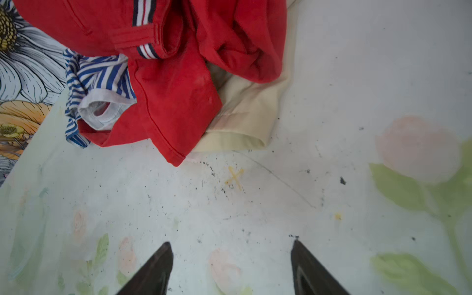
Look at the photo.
### The cloth at (245, 114): still ahead of the fingertips after they advance 4 centimetres in the direction they face?
Yes.

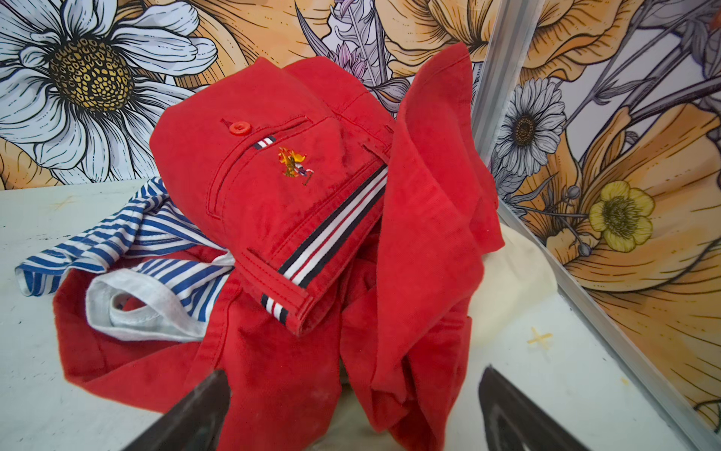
### The bright red garment at (272, 202): still ahead of the fingertips after they advance 5.1 centimetres in the direction they face?
Yes.

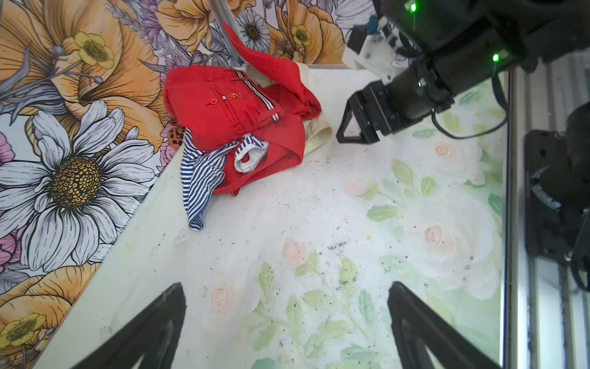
### The jacket at (223, 108): still ahead of the fingertips after they advance 69 centimetres in the direction they face?
No.

